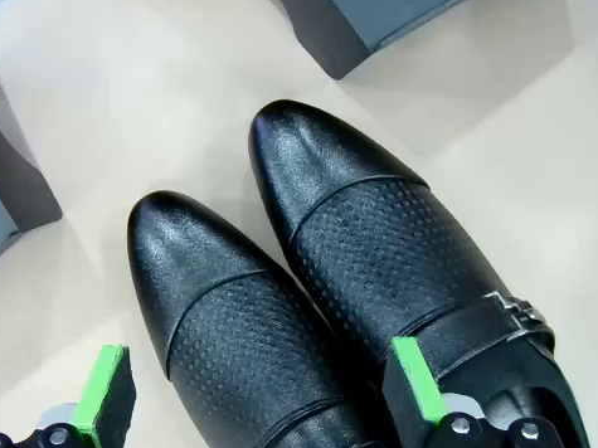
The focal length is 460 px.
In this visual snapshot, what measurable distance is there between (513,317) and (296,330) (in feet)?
0.30

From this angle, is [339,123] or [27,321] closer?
[339,123]

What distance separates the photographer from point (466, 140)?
0.855ft

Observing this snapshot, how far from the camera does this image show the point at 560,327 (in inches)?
9.62

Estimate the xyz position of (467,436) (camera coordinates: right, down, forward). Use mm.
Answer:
(38, 46, 89)

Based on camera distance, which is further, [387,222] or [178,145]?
[178,145]

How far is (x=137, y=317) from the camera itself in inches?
9.92

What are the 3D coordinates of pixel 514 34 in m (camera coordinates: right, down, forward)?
(0.148, -0.128, 0.269)

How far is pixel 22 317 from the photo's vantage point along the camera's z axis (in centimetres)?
25.3

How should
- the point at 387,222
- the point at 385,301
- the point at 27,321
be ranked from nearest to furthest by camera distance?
the point at 385,301, the point at 387,222, the point at 27,321

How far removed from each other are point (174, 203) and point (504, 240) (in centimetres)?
18.8

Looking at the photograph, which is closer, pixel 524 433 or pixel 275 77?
pixel 524 433

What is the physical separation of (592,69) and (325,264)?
244 mm

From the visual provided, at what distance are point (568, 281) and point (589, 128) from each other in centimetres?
10.3

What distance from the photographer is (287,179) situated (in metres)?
0.22

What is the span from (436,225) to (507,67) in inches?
5.51

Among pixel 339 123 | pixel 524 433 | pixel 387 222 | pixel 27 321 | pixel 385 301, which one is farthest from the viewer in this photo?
pixel 27 321

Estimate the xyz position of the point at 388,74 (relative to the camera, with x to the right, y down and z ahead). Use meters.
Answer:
(0.056, -0.091, 0.267)

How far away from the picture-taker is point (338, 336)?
19.9cm

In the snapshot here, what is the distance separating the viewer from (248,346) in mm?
190

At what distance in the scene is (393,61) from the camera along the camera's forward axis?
0.880 ft

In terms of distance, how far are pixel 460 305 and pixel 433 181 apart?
101mm

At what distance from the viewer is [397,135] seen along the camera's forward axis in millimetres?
262
